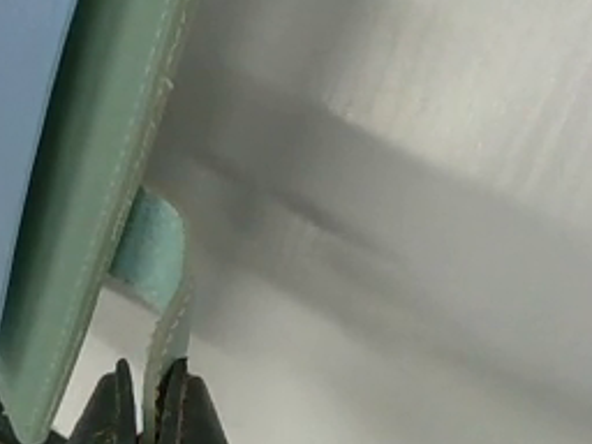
The point at 112,121 appears at a camera distance of 14 cm.
Weighing the point at 380,371 against the point at 560,79 for camera distance, the nearer is the point at 560,79.
The distance between the lens and the point at 438,297 is 18 cm.
From where the picture was taken, the point at 322,26 is about 17 cm away.
